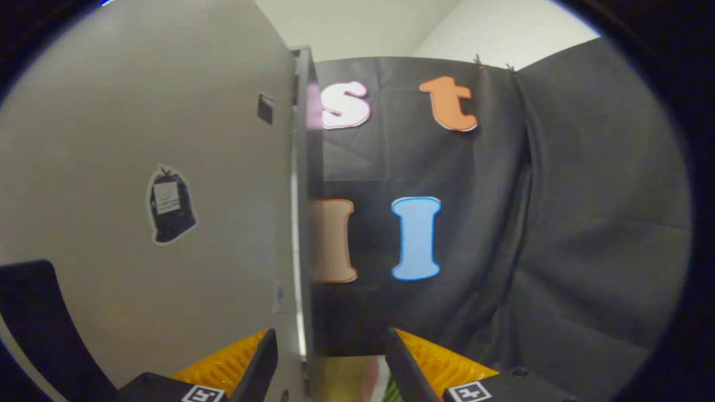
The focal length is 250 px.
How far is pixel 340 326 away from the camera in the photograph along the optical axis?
80.9 cm

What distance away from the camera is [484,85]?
0.752 m

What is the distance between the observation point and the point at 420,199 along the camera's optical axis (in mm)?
786

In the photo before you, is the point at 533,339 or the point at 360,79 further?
the point at 360,79

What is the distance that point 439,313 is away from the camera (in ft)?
2.552

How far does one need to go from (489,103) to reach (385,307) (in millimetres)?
931

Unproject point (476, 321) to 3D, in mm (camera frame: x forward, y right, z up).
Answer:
(767, 475, -507)

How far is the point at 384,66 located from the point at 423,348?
0.994 metres

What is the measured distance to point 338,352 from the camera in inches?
31.68

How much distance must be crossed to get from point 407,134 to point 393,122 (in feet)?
0.222

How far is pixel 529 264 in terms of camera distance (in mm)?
675

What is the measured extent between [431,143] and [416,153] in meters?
0.063

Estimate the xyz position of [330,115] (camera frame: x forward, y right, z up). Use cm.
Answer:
(82.3, -8.7, 34.6)

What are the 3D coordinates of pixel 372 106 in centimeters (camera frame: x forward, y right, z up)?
(81.1, 5.9, 38.0)

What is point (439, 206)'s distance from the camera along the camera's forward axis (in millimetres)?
780

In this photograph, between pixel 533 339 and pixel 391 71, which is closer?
pixel 533 339

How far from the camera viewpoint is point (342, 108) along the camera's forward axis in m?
0.821

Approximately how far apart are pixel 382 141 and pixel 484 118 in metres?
0.387

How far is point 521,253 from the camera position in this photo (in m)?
0.724

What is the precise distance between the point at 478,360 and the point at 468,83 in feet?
4.192
